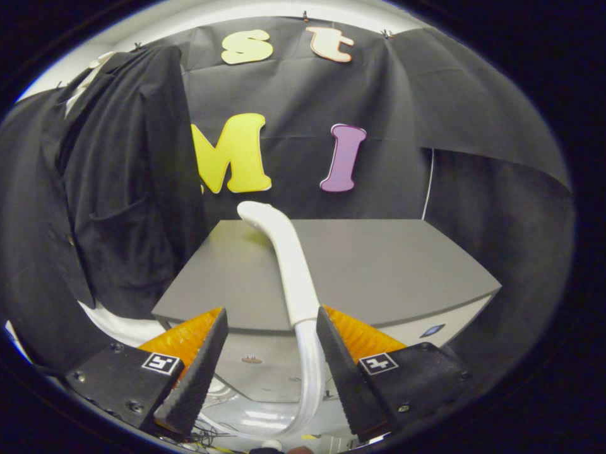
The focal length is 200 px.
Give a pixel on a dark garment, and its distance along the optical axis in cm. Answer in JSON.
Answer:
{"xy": [119, 189], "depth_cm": 19.6}

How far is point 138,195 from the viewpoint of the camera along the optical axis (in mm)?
219

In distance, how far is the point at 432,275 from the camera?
0.246 metres

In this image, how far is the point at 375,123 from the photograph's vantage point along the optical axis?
65.0 cm

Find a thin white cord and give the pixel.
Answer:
[430, 183]

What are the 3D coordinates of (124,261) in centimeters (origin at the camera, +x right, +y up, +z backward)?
(-28.1, -6.5, -22.5)

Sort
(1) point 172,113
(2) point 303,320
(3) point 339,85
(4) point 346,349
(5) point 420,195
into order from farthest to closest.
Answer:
(5) point 420,195, (3) point 339,85, (1) point 172,113, (2) point 303,320, (4) point 346,349

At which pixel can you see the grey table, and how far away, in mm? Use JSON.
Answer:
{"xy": [384, 265], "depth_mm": 285}

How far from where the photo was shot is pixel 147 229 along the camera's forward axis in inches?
9.44

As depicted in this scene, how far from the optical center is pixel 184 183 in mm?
288

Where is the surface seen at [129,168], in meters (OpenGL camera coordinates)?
(-0.236, 0.097, -0.193)

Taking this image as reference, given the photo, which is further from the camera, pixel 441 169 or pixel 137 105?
pixel 441 169

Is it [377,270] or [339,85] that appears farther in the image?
[339,85]

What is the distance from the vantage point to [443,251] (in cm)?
31.1

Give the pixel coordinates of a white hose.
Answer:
(310, 372)

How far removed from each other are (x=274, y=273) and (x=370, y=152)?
654 millimetres

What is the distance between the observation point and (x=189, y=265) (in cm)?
28.2

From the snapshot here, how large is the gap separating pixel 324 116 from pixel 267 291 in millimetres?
679

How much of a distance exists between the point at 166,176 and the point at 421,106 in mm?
830

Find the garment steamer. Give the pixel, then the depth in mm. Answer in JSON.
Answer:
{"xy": [291, 265], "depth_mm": 235}

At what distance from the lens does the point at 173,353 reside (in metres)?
0.064

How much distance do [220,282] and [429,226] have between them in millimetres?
474
